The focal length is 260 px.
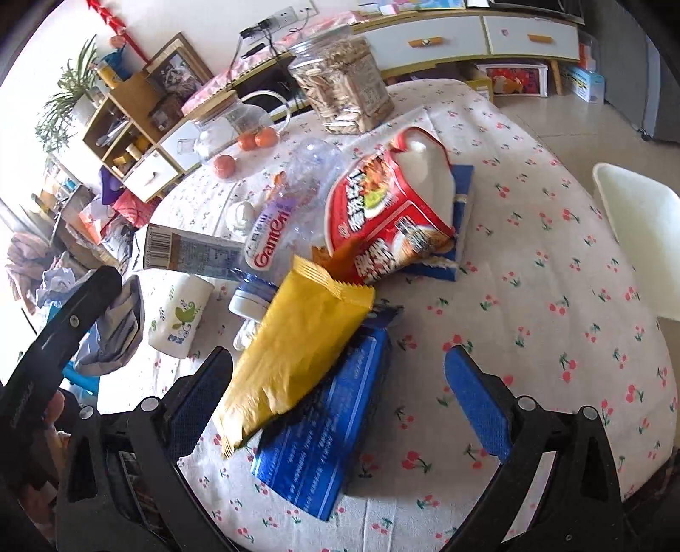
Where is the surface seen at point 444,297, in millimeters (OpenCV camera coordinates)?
(70, 14, 166)

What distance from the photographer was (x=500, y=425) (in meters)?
0.06

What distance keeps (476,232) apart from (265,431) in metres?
0.20

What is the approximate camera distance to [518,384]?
0.12m

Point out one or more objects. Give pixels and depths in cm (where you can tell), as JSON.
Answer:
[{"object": "bin", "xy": [641, 237]}, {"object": "yellow wrapper", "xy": [297, 347], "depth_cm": 12.9}]

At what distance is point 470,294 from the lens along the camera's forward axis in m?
0.16

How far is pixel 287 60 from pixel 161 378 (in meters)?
0.99

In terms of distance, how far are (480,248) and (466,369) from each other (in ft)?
0.38

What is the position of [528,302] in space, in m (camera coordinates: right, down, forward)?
(0.123, 0.016, 0.138)

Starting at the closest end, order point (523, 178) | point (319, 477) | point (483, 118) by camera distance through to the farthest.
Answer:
point (319, 477), point (523, 178), point (483, 118)

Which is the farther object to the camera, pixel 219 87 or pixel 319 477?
pixel 219 87

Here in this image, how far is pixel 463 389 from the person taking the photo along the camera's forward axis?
0.09 metres

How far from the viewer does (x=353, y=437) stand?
108 mm

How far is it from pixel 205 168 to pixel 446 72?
93.7 centimetres

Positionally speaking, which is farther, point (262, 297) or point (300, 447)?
point (262, 297)

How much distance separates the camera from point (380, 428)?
139 millimetres

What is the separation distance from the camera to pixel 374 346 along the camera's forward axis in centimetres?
12.8

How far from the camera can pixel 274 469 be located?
0.364 feet
